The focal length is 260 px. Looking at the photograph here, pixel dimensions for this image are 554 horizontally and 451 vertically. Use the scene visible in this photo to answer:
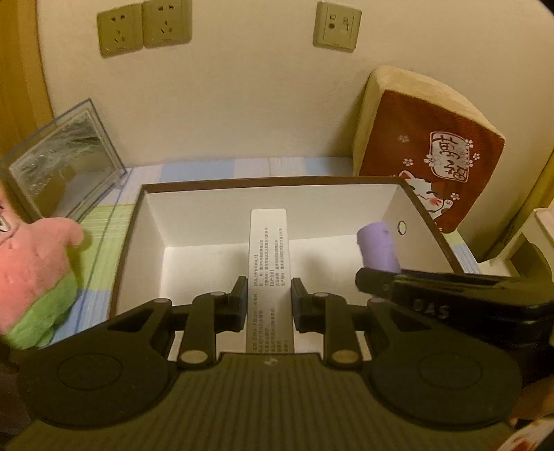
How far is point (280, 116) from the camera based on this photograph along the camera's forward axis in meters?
0.483

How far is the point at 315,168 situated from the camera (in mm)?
529

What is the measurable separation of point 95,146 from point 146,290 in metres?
0.310

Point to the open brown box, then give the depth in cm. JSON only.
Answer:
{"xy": [274, 181], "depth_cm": 30.6}

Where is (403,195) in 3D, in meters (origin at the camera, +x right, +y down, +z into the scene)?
(0.187, -0.034, 0.327)

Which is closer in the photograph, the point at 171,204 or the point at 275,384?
the point at 275,384

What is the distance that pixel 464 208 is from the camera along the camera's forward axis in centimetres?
37.0

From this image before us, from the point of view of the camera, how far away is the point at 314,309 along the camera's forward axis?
101 millimetres

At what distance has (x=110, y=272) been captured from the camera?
0.321 meters

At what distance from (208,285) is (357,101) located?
0.451m

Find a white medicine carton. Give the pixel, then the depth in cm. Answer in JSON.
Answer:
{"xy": [269, 264], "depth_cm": 15.3}

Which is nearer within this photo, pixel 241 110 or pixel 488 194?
pixel 241 110

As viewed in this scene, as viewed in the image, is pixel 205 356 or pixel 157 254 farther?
pixel 157 254

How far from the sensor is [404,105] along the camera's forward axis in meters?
0.301

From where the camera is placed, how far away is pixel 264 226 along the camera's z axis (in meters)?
0.173

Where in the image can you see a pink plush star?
(33, 264)

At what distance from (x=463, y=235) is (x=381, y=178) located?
1.017 metres

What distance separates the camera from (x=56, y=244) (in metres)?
0.243

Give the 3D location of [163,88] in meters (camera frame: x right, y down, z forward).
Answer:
(-0.193, -0.238, 0.399)

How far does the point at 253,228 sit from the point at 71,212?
0.376 m
